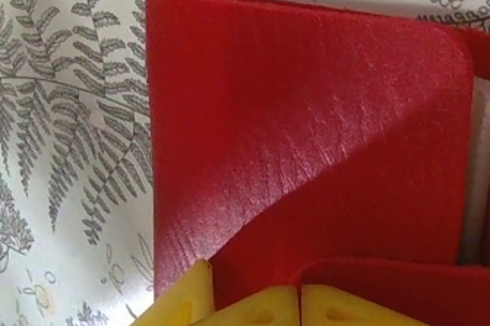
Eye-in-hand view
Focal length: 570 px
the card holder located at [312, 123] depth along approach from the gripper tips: 19 mm
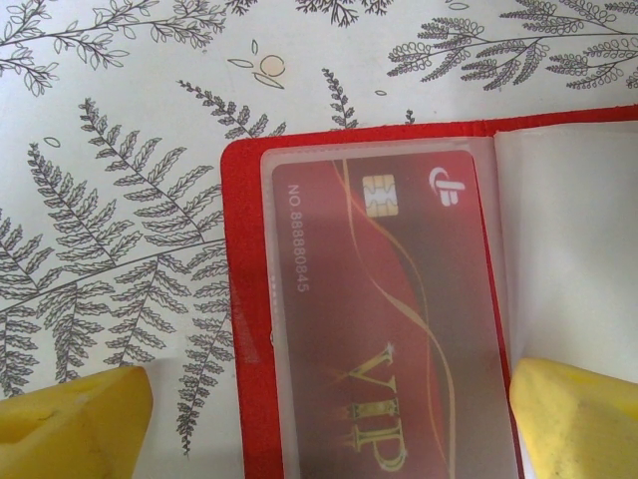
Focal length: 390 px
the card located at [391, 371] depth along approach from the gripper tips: 6 mm
